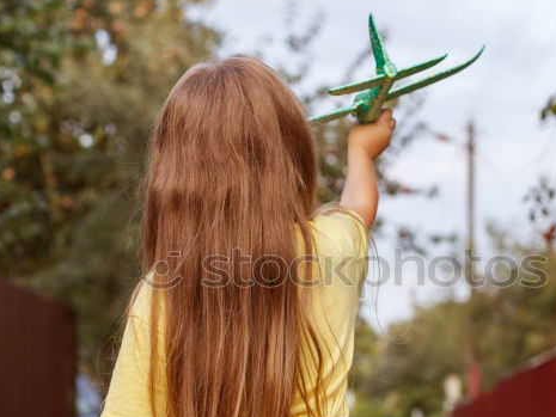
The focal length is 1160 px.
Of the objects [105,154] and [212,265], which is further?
[105,154]

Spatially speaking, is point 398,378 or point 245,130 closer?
point 245,130

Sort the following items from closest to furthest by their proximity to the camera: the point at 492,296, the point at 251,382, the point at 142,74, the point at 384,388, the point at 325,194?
1. the point at 251,382
2. the point at 325,194
3. the point at 142,74
4. the point at 492,296
5. the point at 384,388

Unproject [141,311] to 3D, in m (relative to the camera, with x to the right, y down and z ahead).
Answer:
(-0.24, 0.18, 2.02)

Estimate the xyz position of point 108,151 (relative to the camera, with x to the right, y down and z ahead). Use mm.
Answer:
(-1727, -580, 11983)

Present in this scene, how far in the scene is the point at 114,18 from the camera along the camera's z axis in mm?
11075

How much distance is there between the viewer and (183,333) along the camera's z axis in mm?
1957

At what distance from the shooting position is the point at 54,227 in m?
12.7

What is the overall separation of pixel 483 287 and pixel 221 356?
22718 millimetres

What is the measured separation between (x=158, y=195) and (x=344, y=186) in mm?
357

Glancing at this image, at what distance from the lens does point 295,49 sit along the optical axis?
11.0m

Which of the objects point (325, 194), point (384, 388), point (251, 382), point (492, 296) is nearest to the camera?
point (251, 382)

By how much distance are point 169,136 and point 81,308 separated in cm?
1015

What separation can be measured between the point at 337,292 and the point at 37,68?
6.48 m

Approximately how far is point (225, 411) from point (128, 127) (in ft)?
32.0

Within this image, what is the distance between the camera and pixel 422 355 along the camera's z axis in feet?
114

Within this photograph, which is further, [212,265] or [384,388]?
[384,388]

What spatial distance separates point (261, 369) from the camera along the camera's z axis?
191cm

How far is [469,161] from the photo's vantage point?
2473cm

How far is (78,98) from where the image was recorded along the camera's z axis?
11665 millimetres

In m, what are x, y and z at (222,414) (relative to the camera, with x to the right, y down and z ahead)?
(-0.09, 0.34, 1.91)

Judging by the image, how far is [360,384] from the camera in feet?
32.2

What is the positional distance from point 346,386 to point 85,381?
12573 mm
